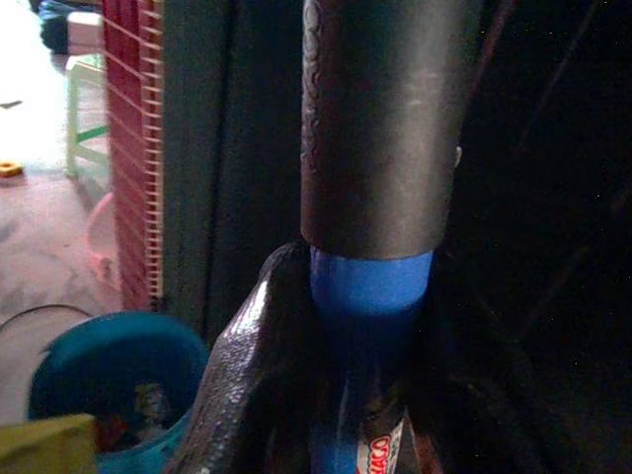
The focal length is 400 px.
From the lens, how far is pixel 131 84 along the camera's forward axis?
57.4cm

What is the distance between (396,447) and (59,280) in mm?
1200

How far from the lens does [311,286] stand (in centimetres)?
7.0

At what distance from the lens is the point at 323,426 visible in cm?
7.8

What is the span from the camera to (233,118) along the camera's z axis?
0.622 metres

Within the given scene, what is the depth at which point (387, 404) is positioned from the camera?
0.075 meters

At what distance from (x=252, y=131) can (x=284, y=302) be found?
601 millimetres

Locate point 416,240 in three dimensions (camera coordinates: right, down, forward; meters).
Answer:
(0.015, 0.001, 0.061)

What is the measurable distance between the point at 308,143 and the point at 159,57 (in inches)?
21.51

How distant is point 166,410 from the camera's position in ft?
2.461

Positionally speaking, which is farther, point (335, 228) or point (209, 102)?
point (209, 102)

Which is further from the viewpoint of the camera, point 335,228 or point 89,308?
point 89,308

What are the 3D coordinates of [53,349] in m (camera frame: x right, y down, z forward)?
(-0.407, 0.183, 0.618)

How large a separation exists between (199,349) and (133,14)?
1.673 feet

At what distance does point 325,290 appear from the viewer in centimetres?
6.7

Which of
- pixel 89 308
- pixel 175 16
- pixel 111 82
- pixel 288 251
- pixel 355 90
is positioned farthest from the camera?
pixel 89 308

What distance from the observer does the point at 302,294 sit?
0.227 ft

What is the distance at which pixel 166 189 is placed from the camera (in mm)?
637

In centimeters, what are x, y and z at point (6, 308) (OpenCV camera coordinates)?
(-73.7, 18.4, 94.9)

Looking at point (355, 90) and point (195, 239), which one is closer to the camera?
point (355, 90)

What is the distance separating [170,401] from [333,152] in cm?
82.5

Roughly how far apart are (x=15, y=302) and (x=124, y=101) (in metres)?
0.677

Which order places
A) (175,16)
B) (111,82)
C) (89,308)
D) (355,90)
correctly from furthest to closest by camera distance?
(89,308) > (111,82) > (175,16) > (355,90)
